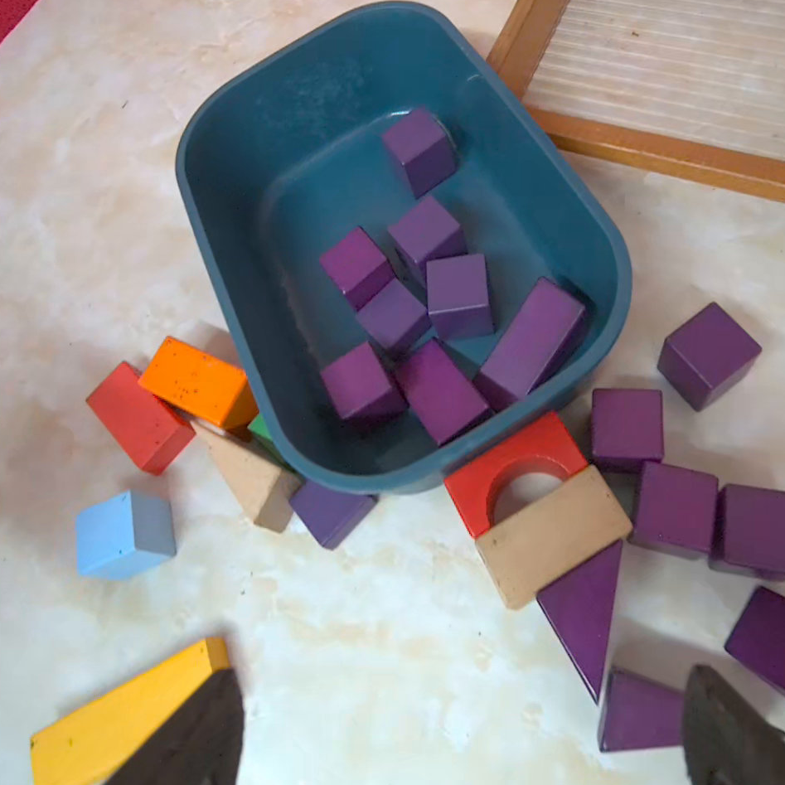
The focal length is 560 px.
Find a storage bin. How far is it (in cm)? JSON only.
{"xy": [310, 121], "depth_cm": 34.6}
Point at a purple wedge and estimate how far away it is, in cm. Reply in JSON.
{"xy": [639, 711], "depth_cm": 20.1}
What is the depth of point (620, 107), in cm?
34.1
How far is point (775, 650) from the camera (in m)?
0.21
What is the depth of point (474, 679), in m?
0.24
